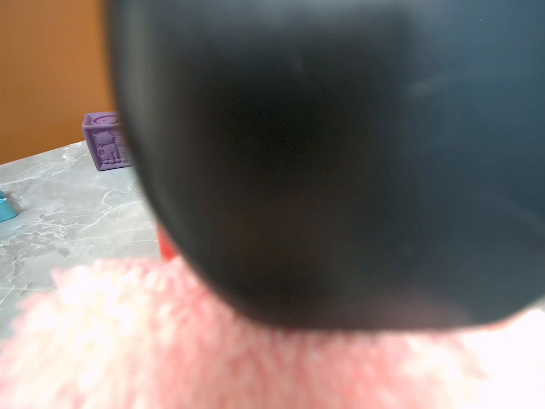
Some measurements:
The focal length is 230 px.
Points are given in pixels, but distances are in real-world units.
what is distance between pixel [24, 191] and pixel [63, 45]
22.7 cm
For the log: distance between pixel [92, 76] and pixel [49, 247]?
31.3 cm
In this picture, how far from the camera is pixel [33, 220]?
23.3 cm
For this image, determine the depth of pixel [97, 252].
21.0 cm
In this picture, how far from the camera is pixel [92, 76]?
38.8 cm
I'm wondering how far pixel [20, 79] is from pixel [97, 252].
29.9 cm
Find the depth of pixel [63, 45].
34.8 cm
